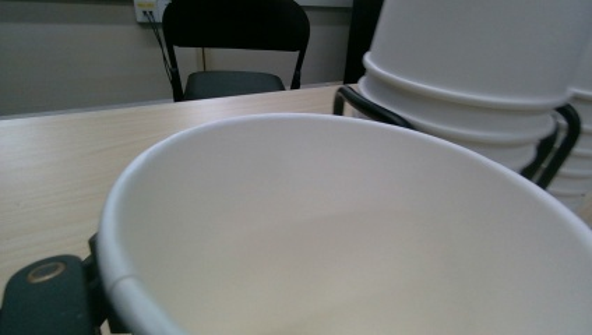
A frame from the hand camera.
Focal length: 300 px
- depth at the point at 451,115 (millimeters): 115
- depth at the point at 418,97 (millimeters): 119
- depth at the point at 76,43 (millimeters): 1203
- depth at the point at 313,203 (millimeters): 94
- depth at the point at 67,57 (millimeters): 1216
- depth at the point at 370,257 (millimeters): 94
